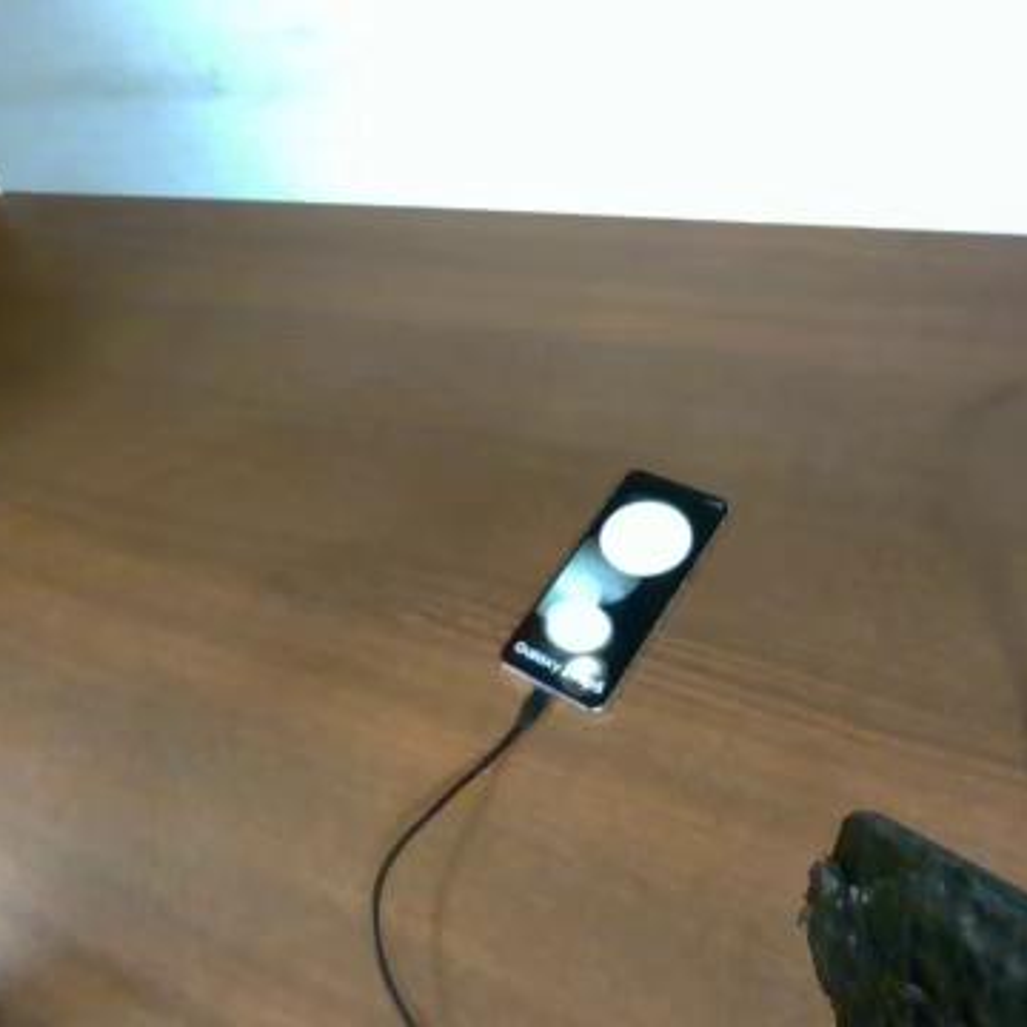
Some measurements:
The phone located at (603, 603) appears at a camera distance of 56.3 cm.
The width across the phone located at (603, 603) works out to 6.7 cm.
